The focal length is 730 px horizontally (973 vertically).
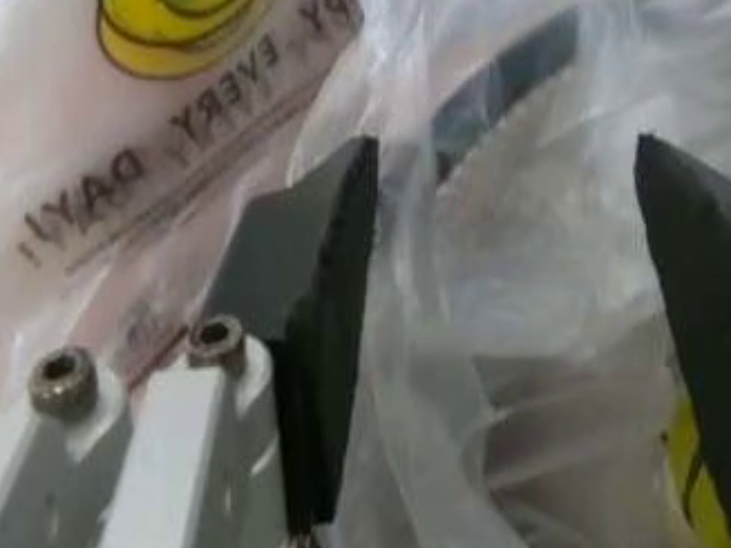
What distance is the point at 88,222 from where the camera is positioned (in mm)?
341

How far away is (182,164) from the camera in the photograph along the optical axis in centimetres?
35.8

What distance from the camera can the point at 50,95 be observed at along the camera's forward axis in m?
0.312

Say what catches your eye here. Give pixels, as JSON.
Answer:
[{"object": "garbage bag", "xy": [678, 77]}]

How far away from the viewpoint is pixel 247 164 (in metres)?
0.384

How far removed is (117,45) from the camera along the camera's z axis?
0.318 meters

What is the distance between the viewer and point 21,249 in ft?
1.080

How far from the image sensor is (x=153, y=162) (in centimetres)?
34.9

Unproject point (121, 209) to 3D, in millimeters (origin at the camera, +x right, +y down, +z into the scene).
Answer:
(-111, -23, 348)

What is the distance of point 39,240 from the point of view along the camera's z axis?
33.2 cm
